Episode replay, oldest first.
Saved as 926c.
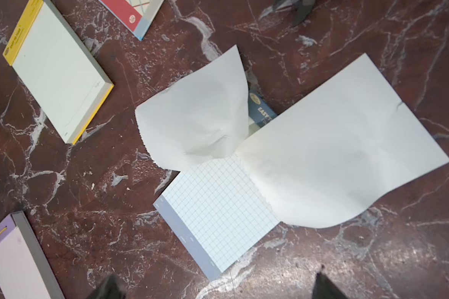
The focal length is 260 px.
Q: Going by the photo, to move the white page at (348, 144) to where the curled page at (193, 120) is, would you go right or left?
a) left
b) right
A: a
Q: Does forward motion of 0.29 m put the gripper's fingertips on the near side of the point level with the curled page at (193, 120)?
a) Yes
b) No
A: b
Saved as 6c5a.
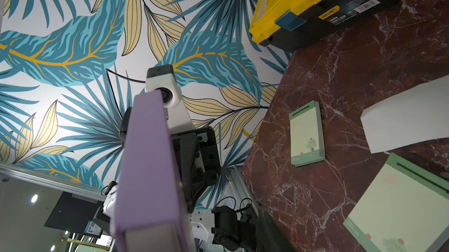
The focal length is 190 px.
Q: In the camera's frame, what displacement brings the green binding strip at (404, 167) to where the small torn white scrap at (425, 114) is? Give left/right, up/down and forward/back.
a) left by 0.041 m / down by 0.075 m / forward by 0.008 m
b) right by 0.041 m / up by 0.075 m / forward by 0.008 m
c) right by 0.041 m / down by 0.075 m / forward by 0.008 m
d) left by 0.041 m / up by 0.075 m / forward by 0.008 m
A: b
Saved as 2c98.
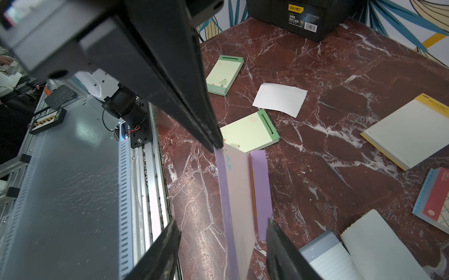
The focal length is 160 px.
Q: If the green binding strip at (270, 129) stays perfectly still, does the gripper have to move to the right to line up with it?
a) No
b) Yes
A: b
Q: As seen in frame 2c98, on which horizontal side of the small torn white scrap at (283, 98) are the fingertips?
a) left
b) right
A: a
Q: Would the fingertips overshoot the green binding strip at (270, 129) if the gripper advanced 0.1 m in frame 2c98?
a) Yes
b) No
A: b
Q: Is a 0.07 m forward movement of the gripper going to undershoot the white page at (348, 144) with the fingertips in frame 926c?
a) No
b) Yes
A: b
